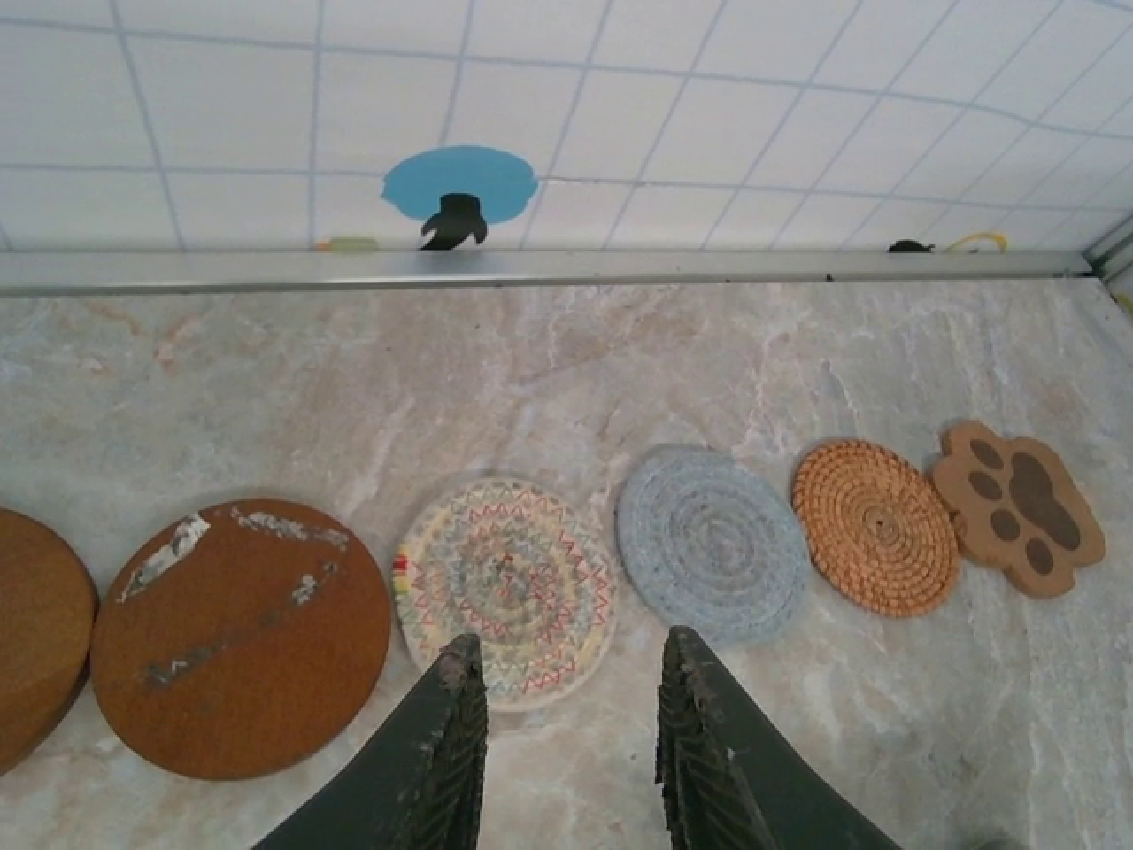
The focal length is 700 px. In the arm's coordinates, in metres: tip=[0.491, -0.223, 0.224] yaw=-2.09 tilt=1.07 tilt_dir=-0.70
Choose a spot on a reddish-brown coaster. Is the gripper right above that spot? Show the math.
Reddish-brown coaster: at (241, 641)
Spot straight below the gripper: (407, 791)
Error right in the image ~ -0.071 m
Error up in the image ~ 0.050 m
Image right, in the arm's axes = (cos(yaw), sin(yaw)) = (cos(-2.09), sin(-2.09)) = (-0.496, -0.868)
Image up, in the arm's axes = (-sin(yaw), cos(yaw)) = (0.868, -0.496)
Move = error right * image right + error up * image up = -0.071 * (-0.496, -0.868) + 0.050 * (0.868, -0.496) = (0.079, 0.037) m
New position = tip + move = (0.491, -0.223) + (0.079, 0.037) = (0.570, -0.186) m
Length of the move = sqrt(0.079**2 + 0.037**2) = 0.087 m
Lined up (within 0.02 m)? 0.087 >= 0.02, so no
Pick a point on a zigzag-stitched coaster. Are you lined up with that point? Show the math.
Zigzag-stitched coaster: at (498, 562)
Spot straight below the gripper: (407, 791)
Error right in the image ~ 0.030 m
Error up in the image ~ 0.095 m
Image right, in the arm's axes = (cos(yaw), sin(yaw)) = (cos(-2.09), sin(-2.09)) = (-0.496, -0.868)
Image up, in the arm's axes = (-sin(yaw), cos(yaw)) = (0.868, -0.496)
Move = error right * image right + error up * image up = 0.030 * (-0.496, -0.868) + 0.095 * (0.868, -0.496) = (0.068, -0.073) m
New position = tip + move = (0.491, -0.223) + (0.068, -0.073) = (0.559, -0.296) m
Length of the move = sqrt(0.068**2 + (-0.073)**2) = 0.100 m
Lined up (within 0.02 m)? 0.100 >= 0.02, so no
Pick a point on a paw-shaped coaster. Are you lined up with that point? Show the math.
Paw-shaped coaster: at (1024, 521)
Spot straight below the gripper: (407, 791)
Error right in the image ~ 0.360 m
Error up in the image ~ 0.155 m
Image right, in the arm's axes = (cos(yaw), sin(yaw)) = (cos(-2.09), sin(-2.09)) = (-0.496, -0.868)
Image up, in the arm's axes = (-sin(yaw), cos(yaw)) = (0.868, -0.496)
Move = error right * image right + error up * image up = 0.360 * (-0.496, -0.868) + 0.155 * (0.868, -0.496) = (-0.044, -0.389) m
New position = tip + move = (0.491, -0.223) + (-0.044, -0.389) = (0.447, -0.612) m
Length of the move = sqrt((-0.044)**2 + (-0.389)**2) = 0.391 m
Lined up (within 0.02 m)? 0.391 >= 0.02, so no
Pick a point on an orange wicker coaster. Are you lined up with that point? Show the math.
Orange wicker coaster: at (875, 521)
Spot straight below the gripper: (407, 791)
Error right in the image ~ 0.248 m
Error up in the image ~ 0.143 m
Image right, in the arm's axes = (cos(yaw), sin(yaw)) = (cos(-2.09), sin(-2.09)) = (-0.496, -0.868)
Image up, in the arm's axes = (-sin(yaw), cos(yaw)) = (0.868, -0.496)
Move = error right * image right + error up * image up = 0.248 * (-0.496, -0.868) + 0.143 * (0.868, -0.496) = (0.001, -0.286) m
New position = tip + move = (0.491, -0.223) + (0.001, -0.286) = (0.492, -0.509) m
Length of the move = sqrt(0.001**2 + (-0.286)**2) = 0.286 m
Lined up (within 0.02 m)? 0.286 >= 0.02, so no
